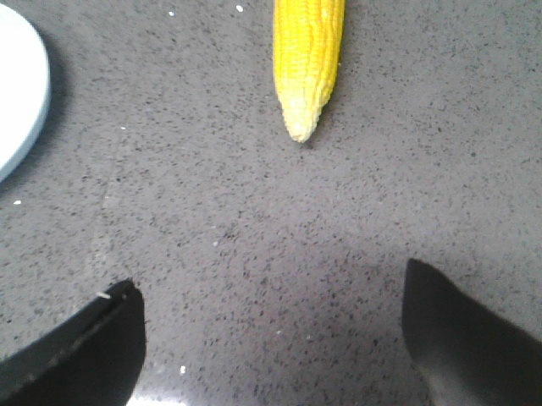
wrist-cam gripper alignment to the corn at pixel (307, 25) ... 21 mm to the right, then 77 mm up
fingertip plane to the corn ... 189 mm
